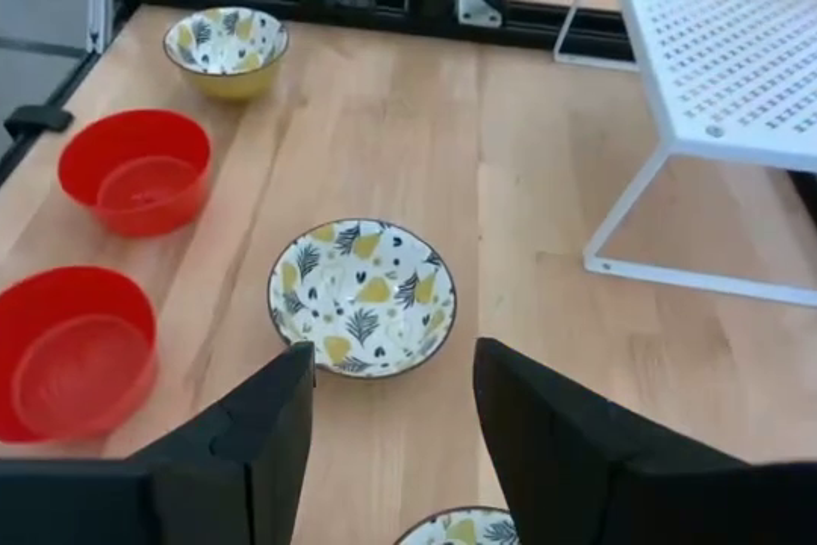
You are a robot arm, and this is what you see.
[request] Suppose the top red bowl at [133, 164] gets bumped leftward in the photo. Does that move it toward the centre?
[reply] no
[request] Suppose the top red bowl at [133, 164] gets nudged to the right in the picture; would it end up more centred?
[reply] yes
